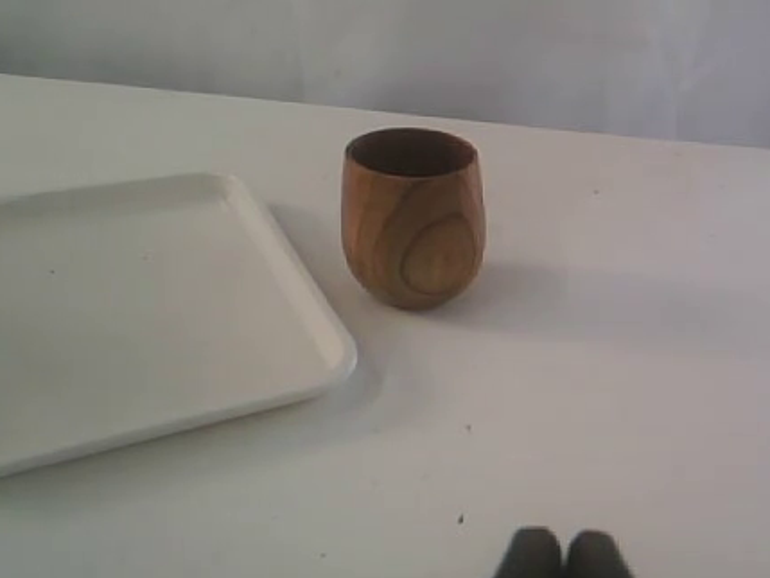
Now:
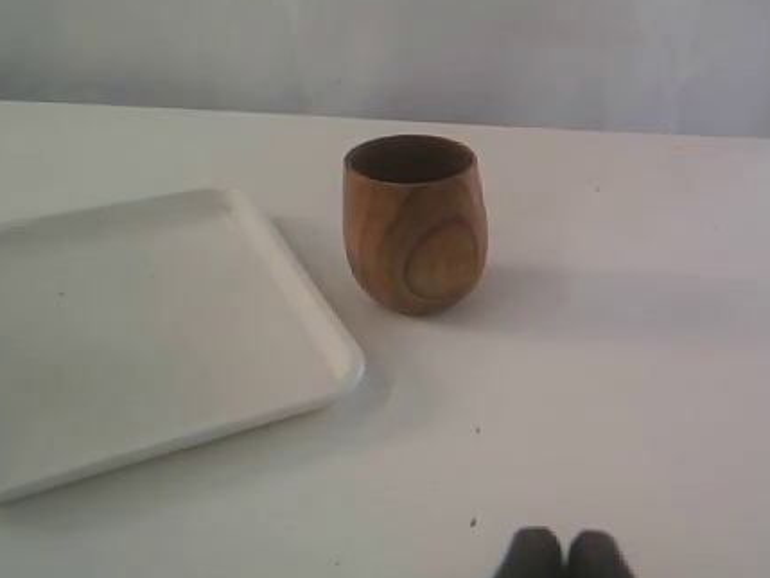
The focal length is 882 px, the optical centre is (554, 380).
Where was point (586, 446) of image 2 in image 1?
[577, 447]
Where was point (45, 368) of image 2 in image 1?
[34, 347]
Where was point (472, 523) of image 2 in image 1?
[460, 519]
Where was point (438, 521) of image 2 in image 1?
[428, 517]
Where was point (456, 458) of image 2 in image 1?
[448, 455]
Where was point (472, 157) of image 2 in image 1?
[474, 153]
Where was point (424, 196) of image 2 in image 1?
[425, 190]
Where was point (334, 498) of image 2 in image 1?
[324, 489]
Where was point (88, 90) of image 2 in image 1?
[86, 68]
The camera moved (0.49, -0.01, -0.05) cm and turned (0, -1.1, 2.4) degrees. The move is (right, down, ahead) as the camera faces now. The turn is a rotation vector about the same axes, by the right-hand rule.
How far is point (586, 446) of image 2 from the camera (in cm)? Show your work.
Match in image 1: (577, 447)
Lens distortion: small
Without the rotation = (577, 447) rotated by (0, 1.1, -2.4) degrees = (597, 446)
Shift in x = 597 - 586 = 11 px
Pixels from centre = 597 - 554 = 43 px
Depth = (focal length * move right - pixels from centre * move ahead) / shift = (882 * 0.49 - 43 * (-0.05)) / 11 = (432.18 - (-2.15)) / 11 = 434.33 / 11 = 39.5 cm
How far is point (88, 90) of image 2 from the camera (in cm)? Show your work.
Match in image 1: (86, 68)
Lens distortion: small
Without the rotation = (86, 68) rotated by (0, 1.1, -2.4) degrees = (95, 90)
Shift in x = 95 - 88 = 7 px, too small to triangulate
Depth ~ 79.3 cm
